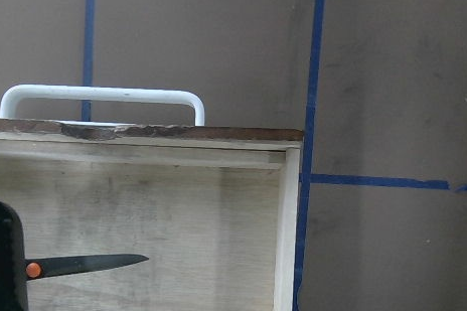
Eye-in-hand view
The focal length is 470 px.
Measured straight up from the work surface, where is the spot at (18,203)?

0.108 m.

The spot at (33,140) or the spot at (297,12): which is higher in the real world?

The spot at (33,140).

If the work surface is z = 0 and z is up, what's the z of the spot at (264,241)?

0.110 m.

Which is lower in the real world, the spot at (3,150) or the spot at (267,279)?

The spot at (267,279).

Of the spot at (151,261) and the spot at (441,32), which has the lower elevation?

The spot at (441,32).

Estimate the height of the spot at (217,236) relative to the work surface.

0.109 m.

